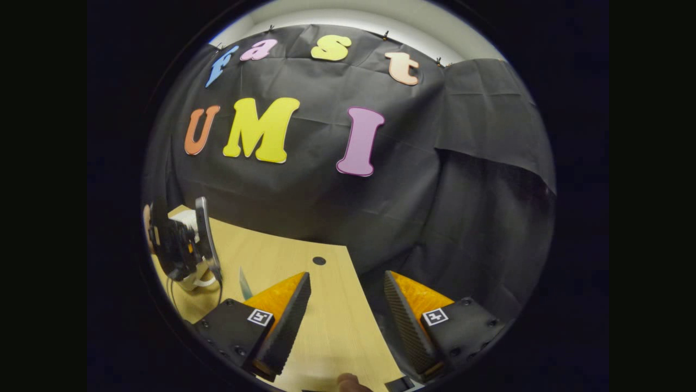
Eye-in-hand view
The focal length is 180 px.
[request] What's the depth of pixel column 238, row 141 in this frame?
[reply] 23.2 inches from the camera.
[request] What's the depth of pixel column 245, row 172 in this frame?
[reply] 24.8 inches from the camera.
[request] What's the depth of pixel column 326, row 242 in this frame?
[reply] 31.3 inches from the camera.
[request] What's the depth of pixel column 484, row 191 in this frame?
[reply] 22.3 inches from the camera.
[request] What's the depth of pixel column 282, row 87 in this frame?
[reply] 20.9 inches from the camera.
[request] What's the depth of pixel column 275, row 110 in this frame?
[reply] 22.0 inches from the camera.
